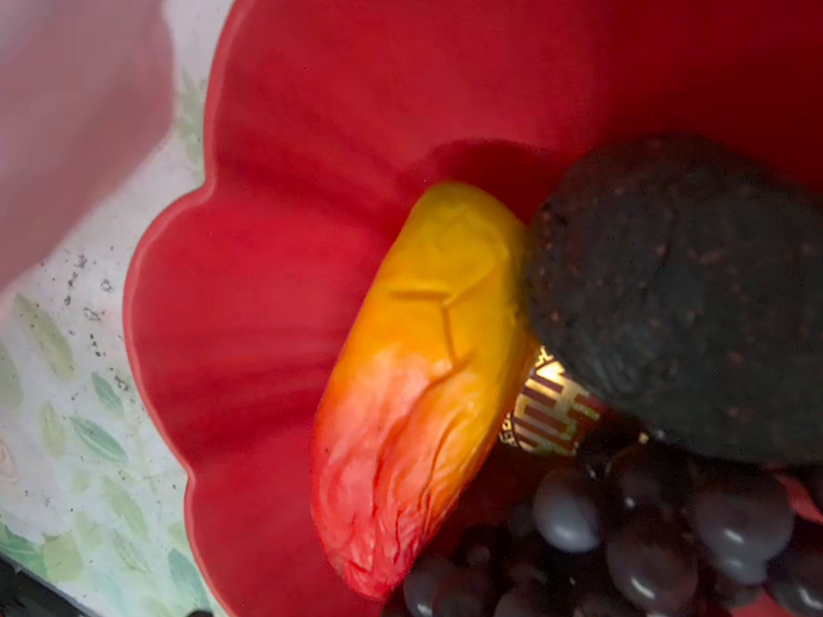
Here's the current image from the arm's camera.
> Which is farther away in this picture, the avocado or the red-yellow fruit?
The red-yellow fruit is more distant.
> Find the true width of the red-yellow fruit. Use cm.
Around 4.4 cm, I'd say.
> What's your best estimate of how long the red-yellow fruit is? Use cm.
Estimated 11.4 cm.
